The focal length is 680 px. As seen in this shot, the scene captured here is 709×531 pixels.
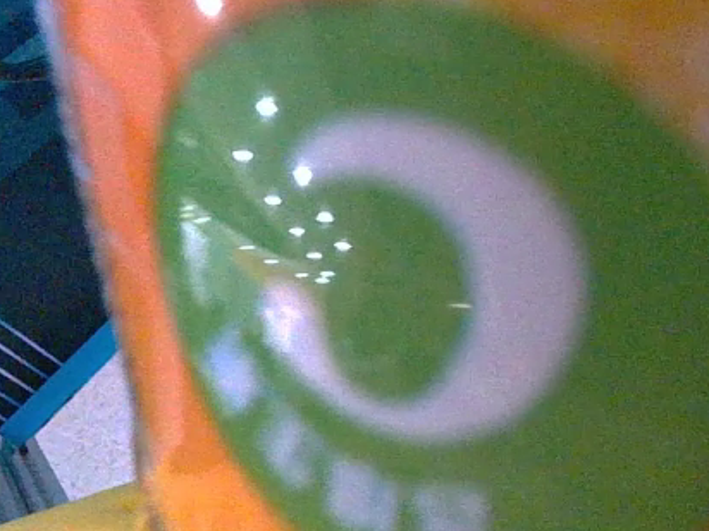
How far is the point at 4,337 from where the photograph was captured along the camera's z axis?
2.211 feet

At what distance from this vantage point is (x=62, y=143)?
25.46 inches

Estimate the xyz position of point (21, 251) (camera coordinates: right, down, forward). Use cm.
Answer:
(-31.4, -1.3, 65.6)

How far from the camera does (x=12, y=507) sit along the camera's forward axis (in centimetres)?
58.9

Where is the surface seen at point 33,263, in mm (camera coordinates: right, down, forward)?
(-308, -2, 667)

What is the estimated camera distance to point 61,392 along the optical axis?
0.69 m

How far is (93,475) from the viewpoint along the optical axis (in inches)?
22.32

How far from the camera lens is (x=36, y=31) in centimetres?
60.5

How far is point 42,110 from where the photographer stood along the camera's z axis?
628mm

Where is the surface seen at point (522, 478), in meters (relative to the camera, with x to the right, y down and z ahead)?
(0.010, 0.013, 0.039)

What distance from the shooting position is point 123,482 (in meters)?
0.55

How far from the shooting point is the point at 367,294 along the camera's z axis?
0.04 m
